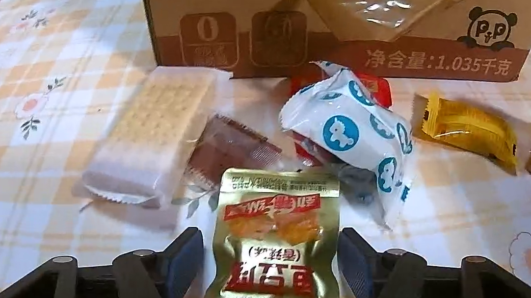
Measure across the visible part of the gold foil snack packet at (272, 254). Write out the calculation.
Actual size ≈ 4.8 cm
Edge pixels: (213, 252), (332, 256)
Apparent size = √((332 − 213)² + (256 − 252)²) = 119 px
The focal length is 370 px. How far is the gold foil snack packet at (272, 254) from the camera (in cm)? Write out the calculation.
Depth = focal length × actual size ÷ apparent size = 370 × 4.8 ÷ 119 = 14.9 cm
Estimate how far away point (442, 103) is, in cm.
23.2
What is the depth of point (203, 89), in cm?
21.1
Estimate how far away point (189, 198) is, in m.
0.19
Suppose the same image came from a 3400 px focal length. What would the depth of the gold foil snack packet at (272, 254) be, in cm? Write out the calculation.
Depth = focal length × actual size ÷ apparent size = 3400 × 4.8 ÷ 119 = 137.1 cm
